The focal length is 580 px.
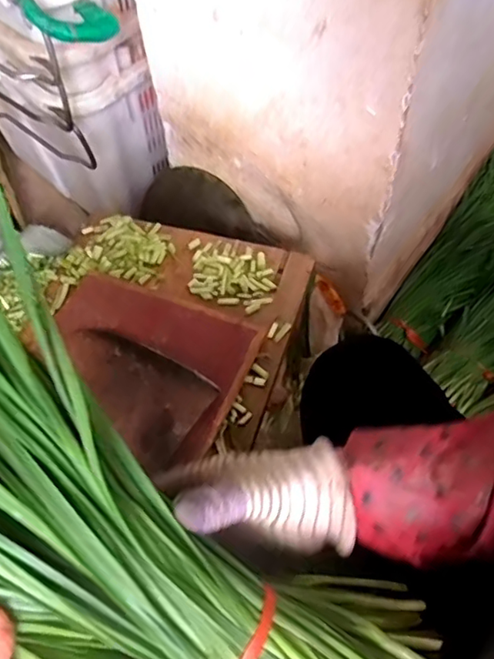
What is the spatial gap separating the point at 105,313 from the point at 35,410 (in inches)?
16.05

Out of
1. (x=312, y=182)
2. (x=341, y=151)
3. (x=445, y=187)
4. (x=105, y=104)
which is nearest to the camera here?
(x=341, y=151)

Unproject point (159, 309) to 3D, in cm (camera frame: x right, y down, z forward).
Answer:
(-10.5, -2.3, 69.2)

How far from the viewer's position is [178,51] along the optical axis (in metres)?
0.721

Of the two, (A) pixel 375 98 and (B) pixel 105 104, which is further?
(B) pixel 105 104

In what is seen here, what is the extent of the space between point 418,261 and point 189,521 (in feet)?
2.416

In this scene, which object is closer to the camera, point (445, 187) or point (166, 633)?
point (166, 633)

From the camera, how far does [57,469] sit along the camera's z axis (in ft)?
0.969

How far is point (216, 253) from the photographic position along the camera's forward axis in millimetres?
751

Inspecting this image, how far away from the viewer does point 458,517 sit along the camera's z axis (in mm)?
351

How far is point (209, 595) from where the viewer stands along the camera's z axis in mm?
304

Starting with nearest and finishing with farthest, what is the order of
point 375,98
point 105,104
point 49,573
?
point 49,573 → point 375,98 → point 105,104

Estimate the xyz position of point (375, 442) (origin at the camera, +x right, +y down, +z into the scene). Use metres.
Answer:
(0.083, 0.072, 0.371)

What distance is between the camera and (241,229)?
857mm

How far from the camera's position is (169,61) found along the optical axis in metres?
0.744

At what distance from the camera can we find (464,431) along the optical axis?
14.85 inches

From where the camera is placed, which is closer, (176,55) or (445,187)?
(176,55)

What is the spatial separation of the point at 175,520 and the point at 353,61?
47.7 cm

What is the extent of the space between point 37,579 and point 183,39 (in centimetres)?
62.7

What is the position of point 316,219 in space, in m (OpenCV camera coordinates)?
(0.094, -0.150, 0.793)

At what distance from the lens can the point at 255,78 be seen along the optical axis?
674 millimetres

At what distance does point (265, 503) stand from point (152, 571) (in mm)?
78

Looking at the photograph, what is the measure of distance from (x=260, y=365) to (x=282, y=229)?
271mm
